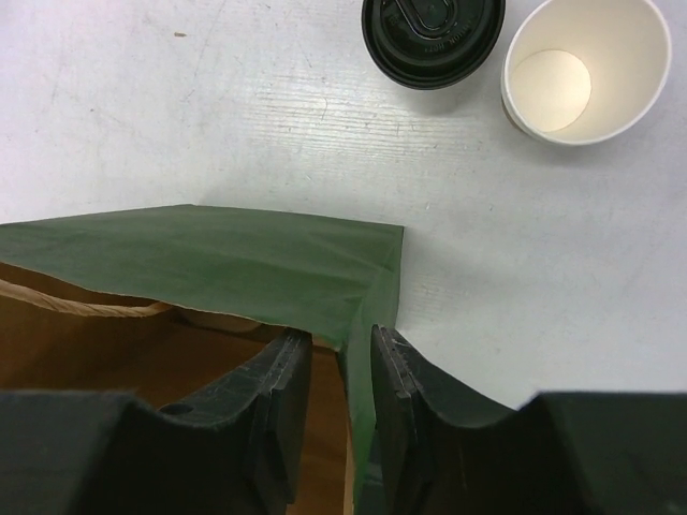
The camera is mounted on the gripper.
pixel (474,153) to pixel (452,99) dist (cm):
5.0
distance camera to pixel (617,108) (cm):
26.6
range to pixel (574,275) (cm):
36.1
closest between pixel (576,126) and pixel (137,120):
pixel (576,126)
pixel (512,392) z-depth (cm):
39.3
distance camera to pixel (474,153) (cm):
36.0
